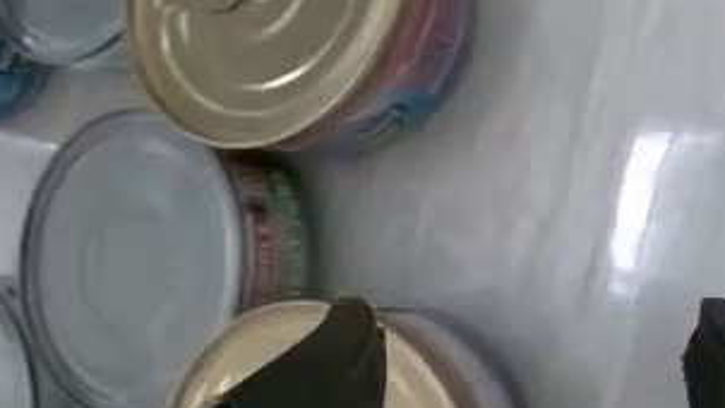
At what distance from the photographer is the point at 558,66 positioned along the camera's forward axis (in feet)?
0.634

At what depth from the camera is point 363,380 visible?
0.290 feet

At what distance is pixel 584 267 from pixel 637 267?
0.042ft

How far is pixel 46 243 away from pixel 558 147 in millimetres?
151

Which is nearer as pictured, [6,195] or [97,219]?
[97,219]

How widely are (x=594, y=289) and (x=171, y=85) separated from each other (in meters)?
0.116

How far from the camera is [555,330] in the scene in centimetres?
18.8

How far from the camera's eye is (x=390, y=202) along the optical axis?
0.216 m

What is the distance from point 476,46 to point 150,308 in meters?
0.111

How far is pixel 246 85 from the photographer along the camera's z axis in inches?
7.44

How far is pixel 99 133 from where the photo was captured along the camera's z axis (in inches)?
9.17

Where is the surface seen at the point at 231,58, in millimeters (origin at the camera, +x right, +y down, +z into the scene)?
(-31, -35, 192)

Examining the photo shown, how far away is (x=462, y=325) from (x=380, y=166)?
0.050 metres

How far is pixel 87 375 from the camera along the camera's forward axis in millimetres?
224

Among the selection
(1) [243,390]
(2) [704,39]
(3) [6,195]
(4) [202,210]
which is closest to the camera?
(1) [243,390]

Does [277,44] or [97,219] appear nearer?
[277,44]

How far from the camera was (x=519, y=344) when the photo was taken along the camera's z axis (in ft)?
0.631

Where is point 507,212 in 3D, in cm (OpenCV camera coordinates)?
(3.8, 0.2, 19.7)

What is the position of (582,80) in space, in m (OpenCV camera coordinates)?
(0.055, -0.031, 0.190)

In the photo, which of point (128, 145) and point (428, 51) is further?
point (128, 145)

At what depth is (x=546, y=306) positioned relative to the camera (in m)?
0.189

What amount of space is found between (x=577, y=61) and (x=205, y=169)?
10.1 cm

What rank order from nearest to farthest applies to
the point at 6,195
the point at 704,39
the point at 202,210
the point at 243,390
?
1. the point at 243,390
2. the point at 704,39
3. the point at 202,210
4. the point at 6,195
